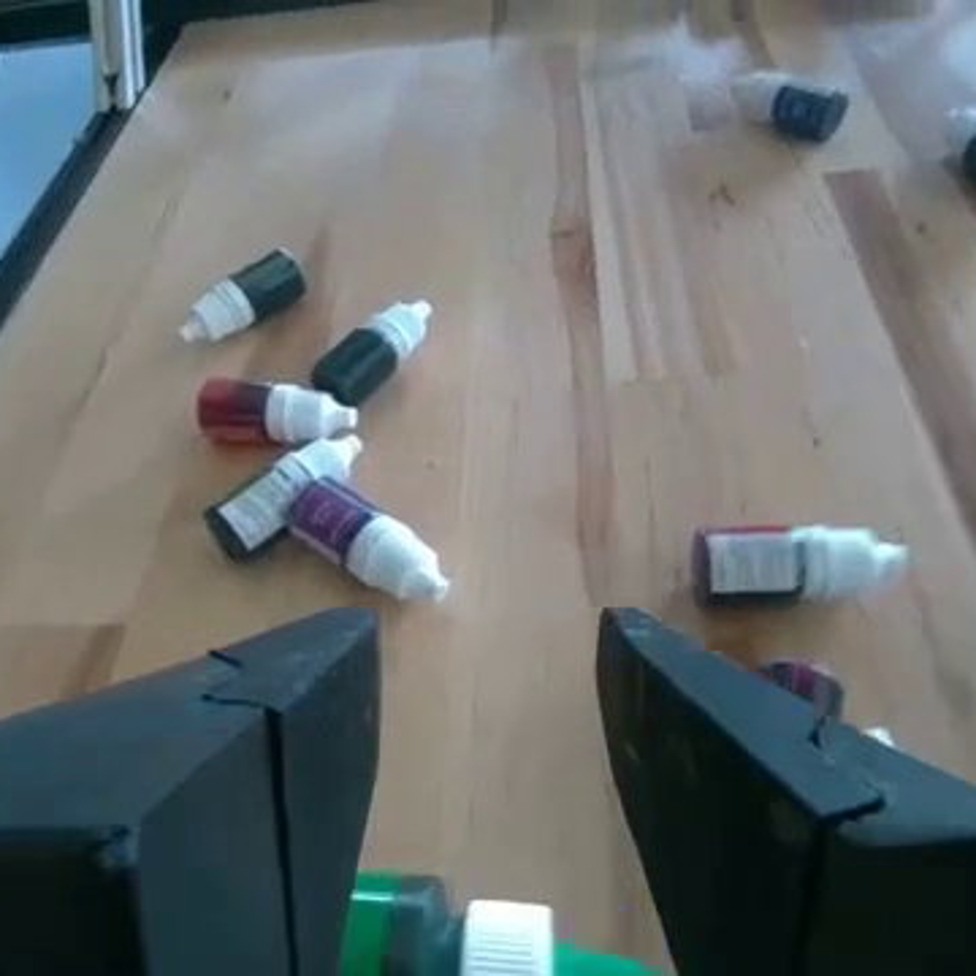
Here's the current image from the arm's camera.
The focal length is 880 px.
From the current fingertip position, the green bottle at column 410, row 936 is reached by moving 12 mm left, 68 mm down and 17 mm forward.
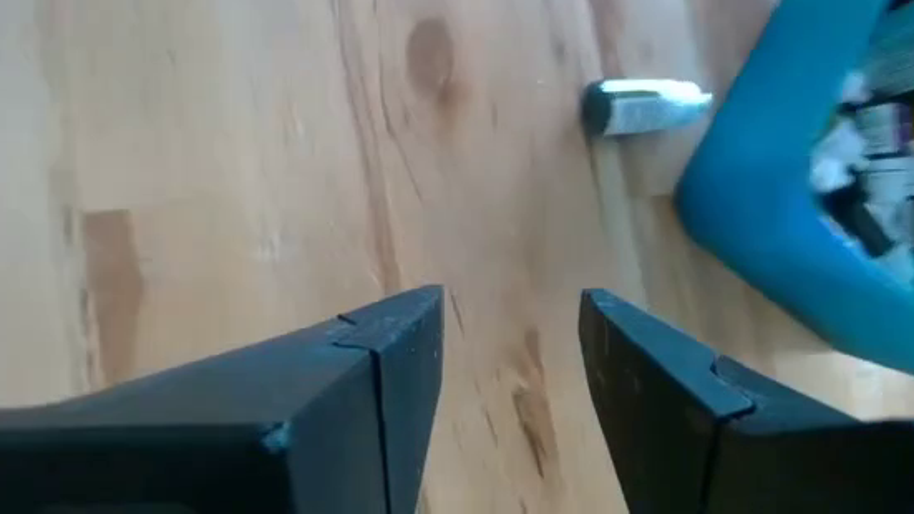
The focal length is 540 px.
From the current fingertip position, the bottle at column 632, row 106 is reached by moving 46 mm right, 26 mm up and 90 mm forward.
